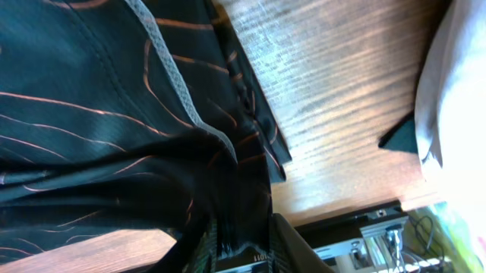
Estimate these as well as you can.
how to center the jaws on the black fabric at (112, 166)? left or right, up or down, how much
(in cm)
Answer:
Shift it 6.3cm to the left and 0.7cm up.
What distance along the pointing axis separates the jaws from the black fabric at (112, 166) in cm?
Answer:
Something like 3.1cm.
